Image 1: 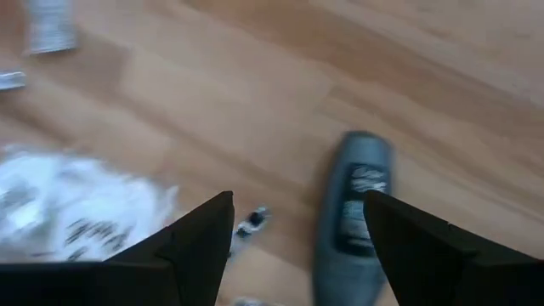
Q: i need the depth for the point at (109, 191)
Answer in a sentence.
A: The point at (109, 191) sits 16.9 centimetres from the camera.
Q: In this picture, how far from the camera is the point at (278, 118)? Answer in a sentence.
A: From the lens, the point at (278, 118) is about 18.5 centimetres away.
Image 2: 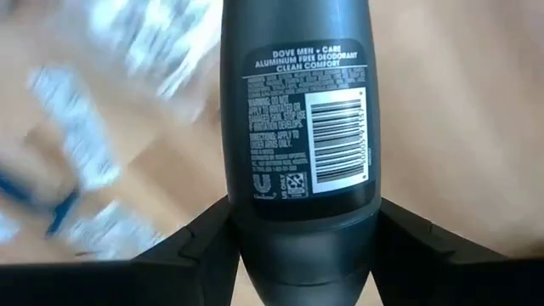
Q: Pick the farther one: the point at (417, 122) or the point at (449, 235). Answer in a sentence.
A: Given the point at (417, 122) and the point at (449, 235), the farther one from the lens is the point at (417, 122).
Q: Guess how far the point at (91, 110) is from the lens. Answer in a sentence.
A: The camera is separated from the point at (91, 110) by 20.0 centimetres.
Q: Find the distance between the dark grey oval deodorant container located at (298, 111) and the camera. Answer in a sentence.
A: In this image, the depth of the dark grey oval deodorant container located at (298, 111) is roughly 7.1 centimetres.
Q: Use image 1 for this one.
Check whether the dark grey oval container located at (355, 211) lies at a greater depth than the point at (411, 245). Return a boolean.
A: true
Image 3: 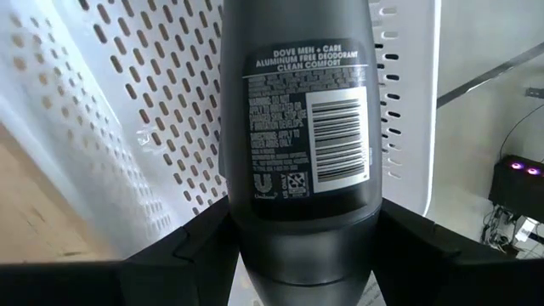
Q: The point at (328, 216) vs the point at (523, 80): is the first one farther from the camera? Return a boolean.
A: false
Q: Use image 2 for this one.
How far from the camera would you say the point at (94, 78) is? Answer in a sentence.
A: The distance between the camera and the point at (94, 78) comes out to 19.5 centimetres.
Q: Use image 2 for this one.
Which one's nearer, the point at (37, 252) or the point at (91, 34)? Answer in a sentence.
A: Looking at the point at (37, 252) and the point at (91, 34), what sits nearer the lens is the point at (91, 34).
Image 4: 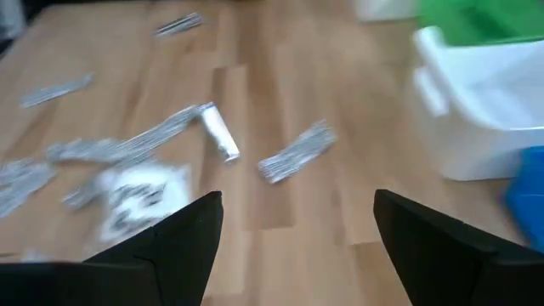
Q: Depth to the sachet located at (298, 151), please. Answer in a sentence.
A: The distance between the camera and the sachet located at (298, 151) comes out to 27.9 centimetres.
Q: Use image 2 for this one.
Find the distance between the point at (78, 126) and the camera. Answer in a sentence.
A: The distance from the camera to the point at (78, 126) is 20.2 centimetres.
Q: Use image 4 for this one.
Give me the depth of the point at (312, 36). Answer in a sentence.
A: The distance between the lens and the point at (312, 36) is 41.1 centimetres.
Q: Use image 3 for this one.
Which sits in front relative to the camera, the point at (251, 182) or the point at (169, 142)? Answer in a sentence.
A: Comparing how far the point at (251, 182) and the point at (169, 142) are from the camera, the nearer is the point at (251, 182).
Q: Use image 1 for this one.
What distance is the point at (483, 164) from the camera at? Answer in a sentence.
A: The distance between the lens and the point at (483, 164) is 17.3 centimetres.
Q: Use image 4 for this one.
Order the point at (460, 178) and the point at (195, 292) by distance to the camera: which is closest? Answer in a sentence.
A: Of the point at (460, 178) and the point at (195, 292), the camera is closer to the point at (195, 292).
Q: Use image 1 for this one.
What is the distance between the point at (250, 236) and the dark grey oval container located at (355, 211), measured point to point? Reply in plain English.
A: Straight-line distance, the point at (250, 236) to the dark grey oval container located at (355, 211): 7.5 centimetres.
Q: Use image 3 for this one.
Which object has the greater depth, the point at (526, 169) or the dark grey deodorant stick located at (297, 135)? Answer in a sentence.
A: As for the point at (526, 169) and the dark grey deodorant stick located at (297, 135), the farther away is the point at (526, 169).
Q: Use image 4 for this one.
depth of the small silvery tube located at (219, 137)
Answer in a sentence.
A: The small silvery tube located at (219, 137) has a depth from the camera of 28.6 centimetres.
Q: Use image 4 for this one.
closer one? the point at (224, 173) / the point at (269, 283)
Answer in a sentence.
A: Of the point at (224, 173) and the point at (269, 283), the lower depth value goes to the point at (269, 283).
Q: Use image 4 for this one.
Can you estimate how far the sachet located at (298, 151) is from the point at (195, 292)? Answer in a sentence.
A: The distance of the point at (195, 292) from the sachet located at (298, 151) is about 20.9 centimetres.
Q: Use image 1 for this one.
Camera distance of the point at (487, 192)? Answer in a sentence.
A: The image puts the point at (487, 192) at a depth of 17.4 centimetres.
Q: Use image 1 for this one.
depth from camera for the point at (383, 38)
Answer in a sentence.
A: From the lens, the point at (383, 38) is about 17.3 centimetres away.
